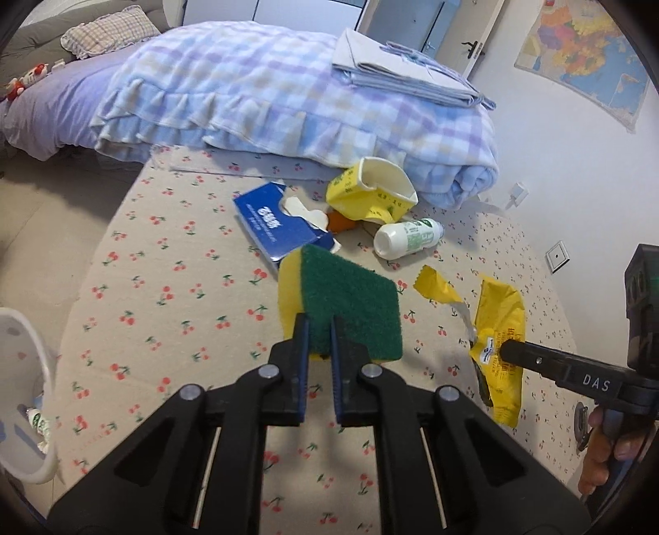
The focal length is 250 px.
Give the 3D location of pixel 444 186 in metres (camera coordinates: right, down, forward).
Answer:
(0.177, -0.103, 0.319)

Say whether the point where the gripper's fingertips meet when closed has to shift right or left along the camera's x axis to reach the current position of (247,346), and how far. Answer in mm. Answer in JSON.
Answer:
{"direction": "left", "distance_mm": 55}

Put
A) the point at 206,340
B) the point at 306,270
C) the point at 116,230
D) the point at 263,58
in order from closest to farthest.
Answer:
the point at 306,270
the point at 206,340
the point at 116,230
the point at 263,58

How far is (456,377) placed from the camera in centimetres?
21.3

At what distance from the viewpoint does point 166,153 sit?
279mm

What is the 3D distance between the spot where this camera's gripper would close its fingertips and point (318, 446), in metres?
0.10

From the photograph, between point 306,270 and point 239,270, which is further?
point 239,270

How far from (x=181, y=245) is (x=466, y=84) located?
465 mm

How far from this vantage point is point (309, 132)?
277 mm

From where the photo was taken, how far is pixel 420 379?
204 millimetres

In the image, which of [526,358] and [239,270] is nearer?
[526,358]

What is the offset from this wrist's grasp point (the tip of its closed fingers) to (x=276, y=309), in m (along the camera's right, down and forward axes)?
(-0.036, 0.008, 0.079)

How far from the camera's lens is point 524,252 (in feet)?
1.40

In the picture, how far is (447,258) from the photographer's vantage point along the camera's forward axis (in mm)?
320

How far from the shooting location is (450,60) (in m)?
1.55

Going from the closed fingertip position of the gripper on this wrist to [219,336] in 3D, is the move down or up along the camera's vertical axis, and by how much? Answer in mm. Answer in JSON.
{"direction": "down", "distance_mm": 26}

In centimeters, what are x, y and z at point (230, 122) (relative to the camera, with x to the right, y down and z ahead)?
(-10.7, -16.4, 26.0)

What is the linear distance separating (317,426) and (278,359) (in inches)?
4.60

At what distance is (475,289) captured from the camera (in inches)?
11.84

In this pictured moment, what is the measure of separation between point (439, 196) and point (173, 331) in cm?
37.5

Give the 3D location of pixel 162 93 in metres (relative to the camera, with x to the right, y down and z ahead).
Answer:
(-0.229, -0.241, 0.256)

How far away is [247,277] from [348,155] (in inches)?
6.99

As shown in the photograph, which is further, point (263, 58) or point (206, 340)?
point (263, 58)

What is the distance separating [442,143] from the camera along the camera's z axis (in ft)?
0.92

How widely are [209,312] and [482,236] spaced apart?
1.461 feet

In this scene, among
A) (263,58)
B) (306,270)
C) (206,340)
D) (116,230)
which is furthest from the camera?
(263,58)

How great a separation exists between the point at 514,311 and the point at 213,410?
0.21 meters
